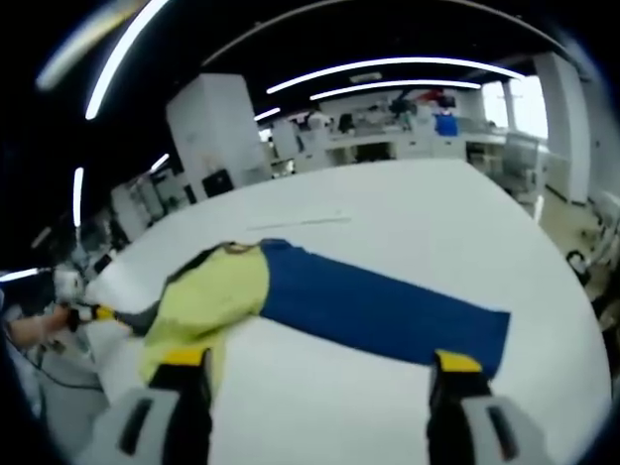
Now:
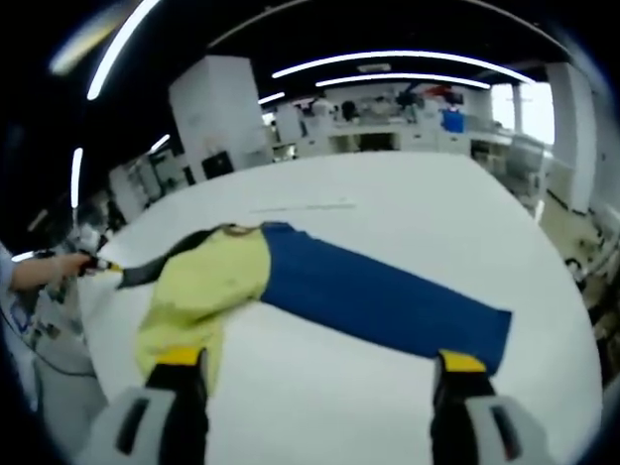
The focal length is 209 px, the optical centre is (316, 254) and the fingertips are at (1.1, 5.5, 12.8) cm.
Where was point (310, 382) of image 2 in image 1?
[310, 392]
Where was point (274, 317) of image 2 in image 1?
[274, 331]
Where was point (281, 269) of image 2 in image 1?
[279, 285]
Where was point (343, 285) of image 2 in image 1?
[340, 297]
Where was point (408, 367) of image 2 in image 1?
[406, 374]
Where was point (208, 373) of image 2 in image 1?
[212, 376]
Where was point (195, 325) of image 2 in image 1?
[198, 340]
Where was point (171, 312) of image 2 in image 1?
[174, 329]
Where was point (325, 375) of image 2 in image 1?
[325, 385]
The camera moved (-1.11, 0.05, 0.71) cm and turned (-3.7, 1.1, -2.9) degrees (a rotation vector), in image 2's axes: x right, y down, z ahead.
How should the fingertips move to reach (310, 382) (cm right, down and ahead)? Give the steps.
In image 1: (310, 392)
Lens distortion: too large to triangulate
Depth by eye: about 17.4 cm
Right of the camera: about -0.6 cm
Down from the camera: about 12.3 cm
Offset = (right, down, depth) - fingertips = (-0.6, 12.3, 17.4) - (1.1, 5.5, 12.8) = (-1.7, 6.8, 4.6) cm
Between the fingers? no
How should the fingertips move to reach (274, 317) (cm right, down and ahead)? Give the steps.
In image 1: (274, 331)
Lens distortion: small
Without the rotation = (274, 331) rotated by (3.7, -1.1, 2.9) degrees = (267, 314)
Disparity in x = 267 - 274 = -7 px, too small to triangulate
Depth by eye: about 24.7 cm
Right of the camera: about -5.3 cm
Down from the camera: about 7.8 cm
Offset = (right, down, depth) - fingertips = (-5.3, 7.8, 24.7) - (1.1, 5.5, 12.8) = (-6.4, 2.3, 11.9) cm
Between the fingers? no
